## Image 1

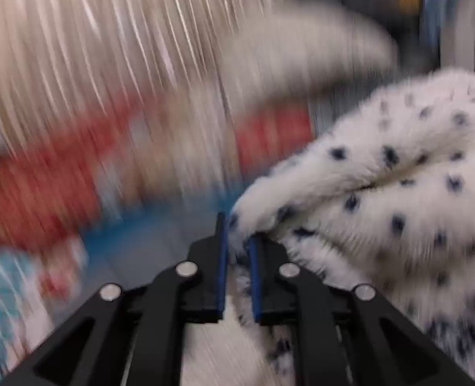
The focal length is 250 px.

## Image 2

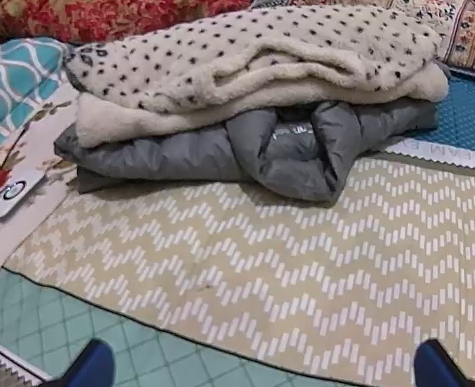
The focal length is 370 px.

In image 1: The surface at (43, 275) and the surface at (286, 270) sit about 866 millimetres from each other.
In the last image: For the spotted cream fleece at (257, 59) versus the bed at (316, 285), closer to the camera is the bed.
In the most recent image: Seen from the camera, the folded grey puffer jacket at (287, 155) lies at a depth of 380 millimetres.
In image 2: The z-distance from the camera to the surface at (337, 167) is 352 millimetres.
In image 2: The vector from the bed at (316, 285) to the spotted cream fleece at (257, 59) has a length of 248 millimetres.
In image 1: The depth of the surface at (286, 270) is 77 millimetres.
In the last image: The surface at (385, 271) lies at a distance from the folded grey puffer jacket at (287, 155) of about 156 millimetres.
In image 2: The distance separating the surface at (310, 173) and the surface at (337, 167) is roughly 28 millimetres.
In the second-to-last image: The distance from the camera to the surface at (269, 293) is 73 millimetres.
